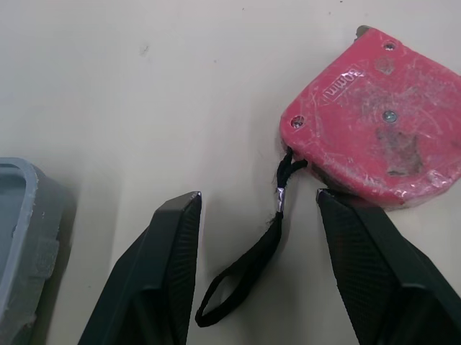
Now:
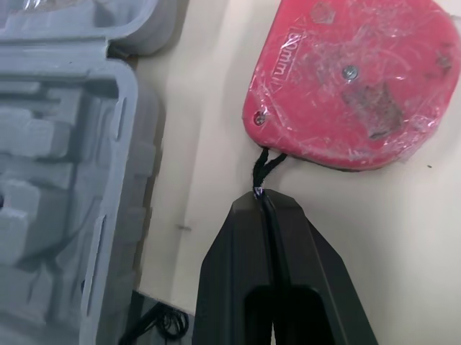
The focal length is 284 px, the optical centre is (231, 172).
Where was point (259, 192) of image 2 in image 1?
on the gripper
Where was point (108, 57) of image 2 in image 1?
out of view
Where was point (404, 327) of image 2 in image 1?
out of view
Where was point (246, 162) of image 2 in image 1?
moved
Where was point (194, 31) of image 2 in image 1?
out of view
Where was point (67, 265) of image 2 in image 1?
out of view
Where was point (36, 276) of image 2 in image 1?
out of view
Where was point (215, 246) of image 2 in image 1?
on the gripper
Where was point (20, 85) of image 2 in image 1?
out of view
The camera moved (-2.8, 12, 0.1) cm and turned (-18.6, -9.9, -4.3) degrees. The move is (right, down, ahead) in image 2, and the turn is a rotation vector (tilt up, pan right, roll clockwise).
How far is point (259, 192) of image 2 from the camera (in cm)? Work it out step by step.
Match in image 1: it moves with the camera, so can't triangulate
Estimated depth ≈ 9.6 cm
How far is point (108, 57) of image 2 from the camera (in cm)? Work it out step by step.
Match in image 1: out of view, so can't triangulate
Estimated depth ≈ 11.3 cm
